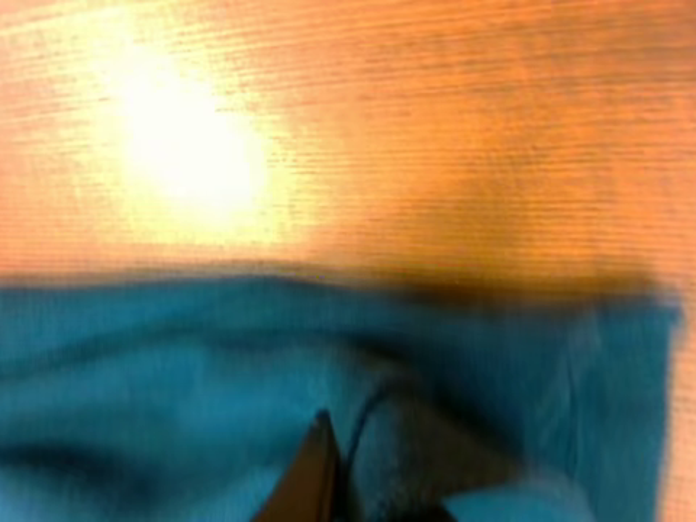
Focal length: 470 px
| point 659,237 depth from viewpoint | 4.4 inches |
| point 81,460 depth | 7.3 inches |
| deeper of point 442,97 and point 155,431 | Point 155,431 |
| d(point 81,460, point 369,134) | 6.6 inches |
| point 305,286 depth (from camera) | 5.7 inches |
